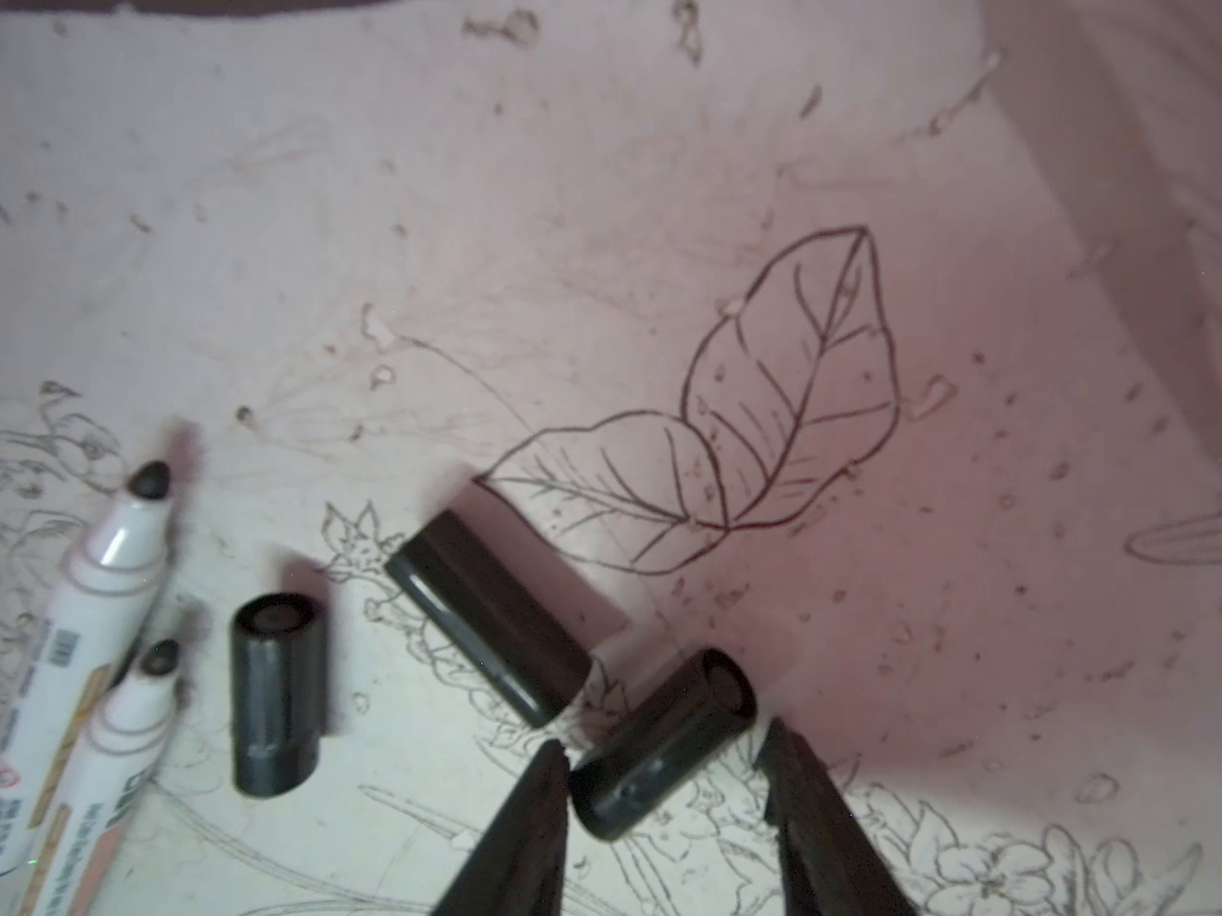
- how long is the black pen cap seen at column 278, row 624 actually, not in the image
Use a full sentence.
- The longest visible dimension of the black pen cap seen at column 278, row 624 is 1.4 inches.
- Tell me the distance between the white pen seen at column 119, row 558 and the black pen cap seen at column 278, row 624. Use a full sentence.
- distance from the white pen seen at column 119, row 558 to the black pen cap seen at column 278, row 624 is roughly 1.0 inches
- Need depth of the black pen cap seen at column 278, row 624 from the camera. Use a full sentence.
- Looking through the camera, the black pen cap seen at column 278, row 624 is about 3.6 inches away.
